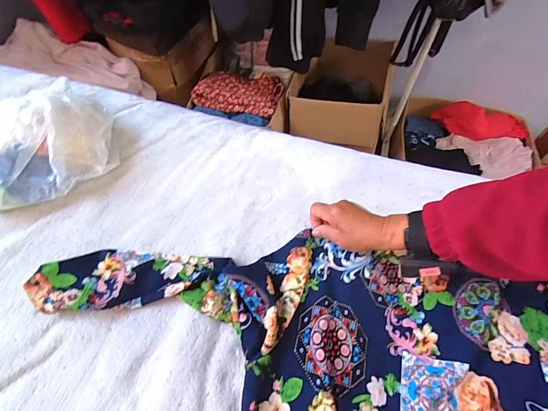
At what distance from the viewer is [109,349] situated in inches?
16.26

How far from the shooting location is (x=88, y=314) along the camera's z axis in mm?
434

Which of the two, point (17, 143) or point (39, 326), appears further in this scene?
point (17, 143)

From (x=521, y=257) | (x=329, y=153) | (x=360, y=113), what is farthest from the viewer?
(x=360, y=113)

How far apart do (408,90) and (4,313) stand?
1184 mm

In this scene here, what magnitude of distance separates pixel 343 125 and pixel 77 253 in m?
0.82

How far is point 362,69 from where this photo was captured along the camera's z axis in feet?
3.91

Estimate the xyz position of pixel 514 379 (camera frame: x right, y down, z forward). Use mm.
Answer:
(309, 224, 399)

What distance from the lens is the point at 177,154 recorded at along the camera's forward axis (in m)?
0.59

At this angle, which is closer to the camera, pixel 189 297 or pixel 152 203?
pixel 189 297

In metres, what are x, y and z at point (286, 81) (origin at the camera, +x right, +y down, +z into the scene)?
(0.047, -0.459, 1.154)

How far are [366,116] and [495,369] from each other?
2.466ft

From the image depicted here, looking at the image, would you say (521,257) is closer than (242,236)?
Yes

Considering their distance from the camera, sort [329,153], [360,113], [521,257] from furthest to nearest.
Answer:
1. [360,113]
2. [329,153]
3. [521,257]

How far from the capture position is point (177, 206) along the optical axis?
539mm

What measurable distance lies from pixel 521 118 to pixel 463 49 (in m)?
0.45

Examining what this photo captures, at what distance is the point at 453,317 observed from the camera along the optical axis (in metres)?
0.44

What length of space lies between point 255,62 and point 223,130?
0.61 metres

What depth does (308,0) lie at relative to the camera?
735 millimetres

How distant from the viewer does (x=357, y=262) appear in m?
0.46

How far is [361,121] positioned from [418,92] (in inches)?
17.69

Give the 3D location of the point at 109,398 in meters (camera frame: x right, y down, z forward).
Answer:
(-0.202, 0.237, 0.382)

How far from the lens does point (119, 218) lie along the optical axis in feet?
1.70
